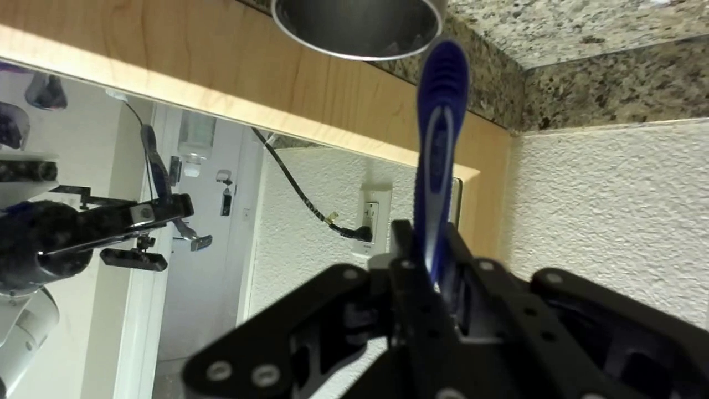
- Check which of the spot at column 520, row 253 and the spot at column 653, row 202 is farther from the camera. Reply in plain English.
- I think the spot at column 520, row 253.
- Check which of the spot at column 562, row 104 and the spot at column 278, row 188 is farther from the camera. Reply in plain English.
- I think the spot at column 278, row 188.
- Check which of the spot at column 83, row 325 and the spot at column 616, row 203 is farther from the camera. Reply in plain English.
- I think the spot at column 83, row 325.
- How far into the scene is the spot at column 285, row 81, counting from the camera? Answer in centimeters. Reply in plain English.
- Close to 25.5 cm.
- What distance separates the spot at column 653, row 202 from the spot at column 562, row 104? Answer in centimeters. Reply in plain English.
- They're about 13.2 cm apart.
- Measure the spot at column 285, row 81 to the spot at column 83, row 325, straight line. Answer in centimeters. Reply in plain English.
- 183.6 cm or so.
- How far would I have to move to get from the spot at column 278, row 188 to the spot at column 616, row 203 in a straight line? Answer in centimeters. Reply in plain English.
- I'd say 59.2 cm.
